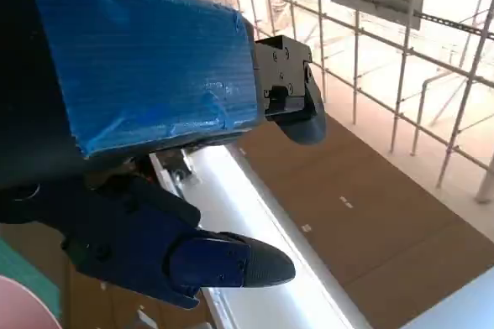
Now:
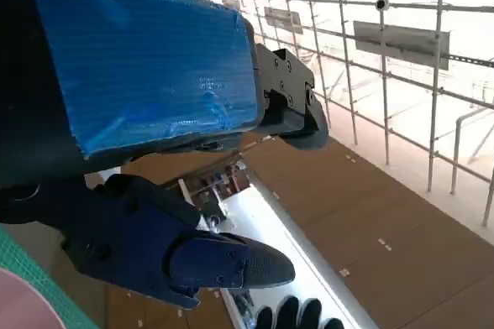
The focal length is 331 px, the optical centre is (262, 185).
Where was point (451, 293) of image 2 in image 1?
[403, 248]
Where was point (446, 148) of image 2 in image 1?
[411, 110]
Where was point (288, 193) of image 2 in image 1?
[255, 149]
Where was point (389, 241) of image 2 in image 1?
[350, 199]
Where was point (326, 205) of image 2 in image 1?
[292, 162]
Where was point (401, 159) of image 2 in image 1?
[367, 119]
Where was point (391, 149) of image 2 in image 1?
[358, 109]
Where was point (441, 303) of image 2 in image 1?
[394, 257]
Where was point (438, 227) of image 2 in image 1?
[396, 187]
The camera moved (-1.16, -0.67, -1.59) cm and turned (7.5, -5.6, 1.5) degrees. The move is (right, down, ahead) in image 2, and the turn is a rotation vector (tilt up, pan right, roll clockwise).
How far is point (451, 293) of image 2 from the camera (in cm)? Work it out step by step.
In image 1: (403, 248)
Lens distortion: small
Corrected for the turn = (403, 248) rotated by (-7.5, 5.6, -1.5) degrees = (451, 294)
Shift in y = 294 - 293 = 1 px, too small to triangulate
Depth ≈ 184.0 cm
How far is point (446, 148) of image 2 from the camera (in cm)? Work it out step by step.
In image 1: (411, 110)
Lens distortion: small
Corrected for the turn = (411, 110) rotated by (-7.5, 5.6, -1.5) degrees = (446, 148)
Shift in x = 446 - 446 = 0 px, too small to triangulate
Depth ≈ 289.2 cm
